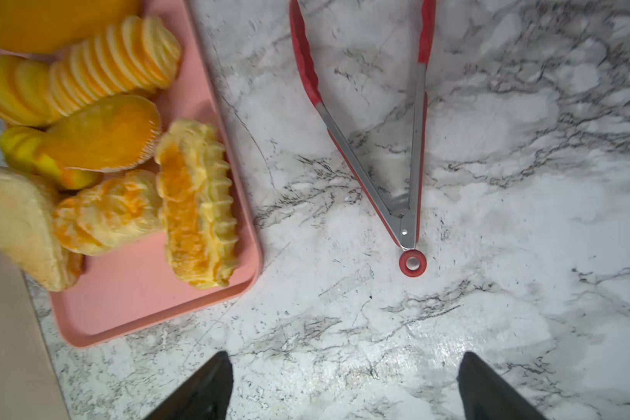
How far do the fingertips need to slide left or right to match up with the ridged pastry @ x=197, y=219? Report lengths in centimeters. About 12.6 cm left.
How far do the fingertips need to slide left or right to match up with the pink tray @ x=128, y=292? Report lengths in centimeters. About 24.3 cm left.
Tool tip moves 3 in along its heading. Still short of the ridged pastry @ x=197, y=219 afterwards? yes
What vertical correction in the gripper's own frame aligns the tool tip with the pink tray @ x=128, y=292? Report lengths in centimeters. Move the gripper 11.1 cm down.
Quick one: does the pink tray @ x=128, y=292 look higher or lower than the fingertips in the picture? The pink tray @ x=128, y=292 is higher in the picture.
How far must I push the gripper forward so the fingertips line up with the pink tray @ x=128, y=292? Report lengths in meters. About 0.166 m.
